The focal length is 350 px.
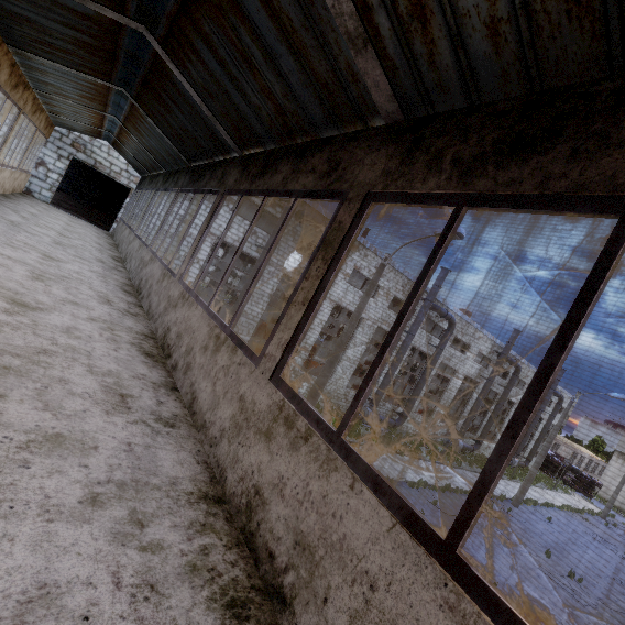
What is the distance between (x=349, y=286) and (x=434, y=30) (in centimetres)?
2166

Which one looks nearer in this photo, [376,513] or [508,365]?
[376,513]

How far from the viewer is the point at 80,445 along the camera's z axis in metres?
2.14

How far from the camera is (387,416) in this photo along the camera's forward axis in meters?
29.7

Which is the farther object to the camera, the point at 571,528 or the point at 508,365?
the point at 508,365

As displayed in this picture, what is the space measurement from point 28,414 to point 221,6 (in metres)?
3.45

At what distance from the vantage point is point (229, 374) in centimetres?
298

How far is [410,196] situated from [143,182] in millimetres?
14373

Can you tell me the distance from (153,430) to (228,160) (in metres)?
4.42

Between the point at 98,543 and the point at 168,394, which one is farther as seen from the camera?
the point at 168,394

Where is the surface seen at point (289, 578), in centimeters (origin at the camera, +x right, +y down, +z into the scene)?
(-12, 132, 179)

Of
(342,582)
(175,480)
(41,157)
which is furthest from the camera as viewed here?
(41,157)

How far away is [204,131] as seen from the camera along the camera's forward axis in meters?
5.46

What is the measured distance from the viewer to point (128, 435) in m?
2.48

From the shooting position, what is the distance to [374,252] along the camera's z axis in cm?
2336

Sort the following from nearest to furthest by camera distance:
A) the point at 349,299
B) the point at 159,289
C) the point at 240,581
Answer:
the point at 240,581, the point at 159,289, the point at 349,299

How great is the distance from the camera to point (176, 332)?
432cm

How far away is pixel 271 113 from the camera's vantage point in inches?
145

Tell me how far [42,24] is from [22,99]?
4571 millimetres

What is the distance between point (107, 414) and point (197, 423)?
75cm

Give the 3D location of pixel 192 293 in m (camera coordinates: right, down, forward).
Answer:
(-1.56, -0.25, 4.47)

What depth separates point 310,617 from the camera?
1.63 m

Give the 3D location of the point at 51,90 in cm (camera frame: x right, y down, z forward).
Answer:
(-624, -530, 800)
